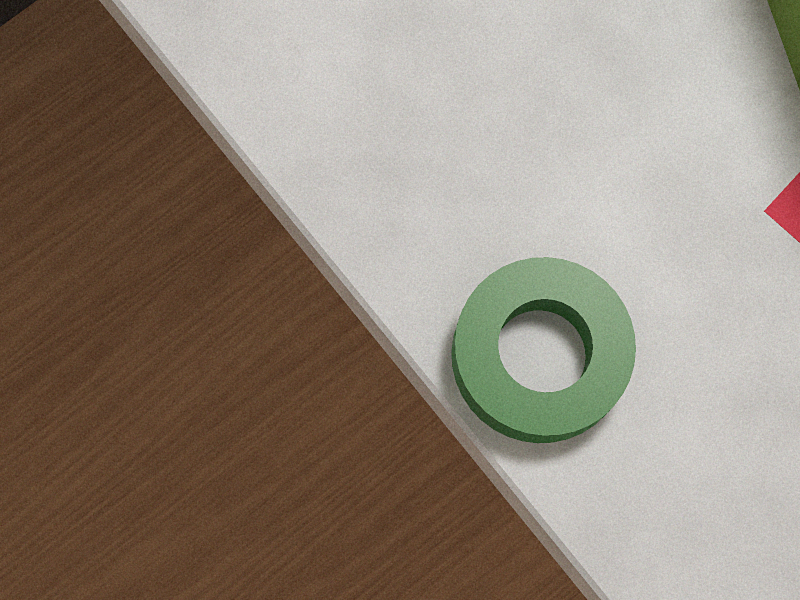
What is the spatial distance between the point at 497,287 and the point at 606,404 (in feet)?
0.177

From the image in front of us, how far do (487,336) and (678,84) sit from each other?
0.121m

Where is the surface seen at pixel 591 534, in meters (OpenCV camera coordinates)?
(0.065, 0.080, 0.659)

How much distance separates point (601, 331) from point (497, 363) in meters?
0.037

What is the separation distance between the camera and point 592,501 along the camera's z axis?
0.661 metres

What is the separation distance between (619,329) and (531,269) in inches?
1.42

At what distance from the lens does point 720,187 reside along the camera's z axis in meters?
0.687

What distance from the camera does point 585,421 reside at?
64.8 centimetres

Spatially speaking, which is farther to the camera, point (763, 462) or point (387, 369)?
point (387, 369)

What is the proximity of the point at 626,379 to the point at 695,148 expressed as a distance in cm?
9.4

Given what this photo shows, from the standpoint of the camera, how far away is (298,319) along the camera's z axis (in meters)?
1.482

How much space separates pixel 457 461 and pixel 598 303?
817mm

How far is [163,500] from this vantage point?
1.449 metres

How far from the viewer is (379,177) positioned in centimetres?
68.3

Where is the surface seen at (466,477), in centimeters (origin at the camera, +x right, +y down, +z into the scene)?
(5.0, 13.4, 146.2)

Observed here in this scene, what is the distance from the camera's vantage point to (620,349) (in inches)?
25.73

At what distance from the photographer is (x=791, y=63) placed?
0.695 m

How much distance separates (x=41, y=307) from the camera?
147.6 cm

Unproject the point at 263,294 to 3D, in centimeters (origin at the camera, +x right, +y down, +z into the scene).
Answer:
(-10.5, -0.4, 148.5)

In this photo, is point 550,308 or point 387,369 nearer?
point 550,308
